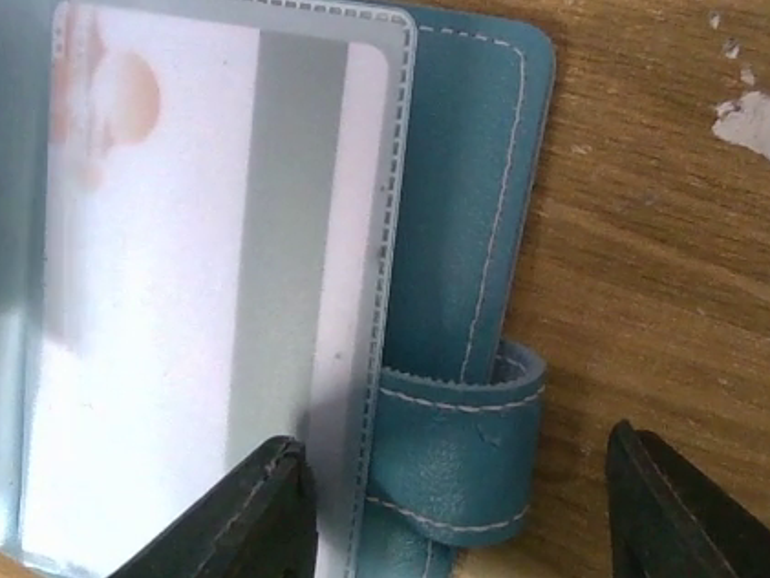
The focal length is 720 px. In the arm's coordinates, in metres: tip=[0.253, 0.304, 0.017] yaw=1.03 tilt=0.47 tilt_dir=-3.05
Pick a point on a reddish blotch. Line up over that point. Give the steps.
Reddish blotch: at (130, 97)
Spot straight below the gripper: (463, 475)
Gap right in the picture ≈ -0.046 m
Gap up in the picture ≈ 0.051 m
Picture right, in the arm's axes = (cos(yaw), sin(yaw)) = (cos(1.03), sin(1.03)) = (0.515, 0.857)
Picture up, in the arm's axes = (-sin(yaw), cos(yaw)) = (-0.857, 0.515)
Move = gap right × picture right + gap up × picture up = -0.046 × (0.515, 0.857) + 0.051 × (-0.857, 0.515) = (-0.067, -0.013) m
Goal = tip + move = (0.253, 0.304) + (-0.067, -0.013) = (0.186, 0.291) m
Length of the move = √((-0.067)² + (-0.013)²) = 0.068 m
Already lined up (within 0.02 m)? 0.068 ≥ 0.02, so no
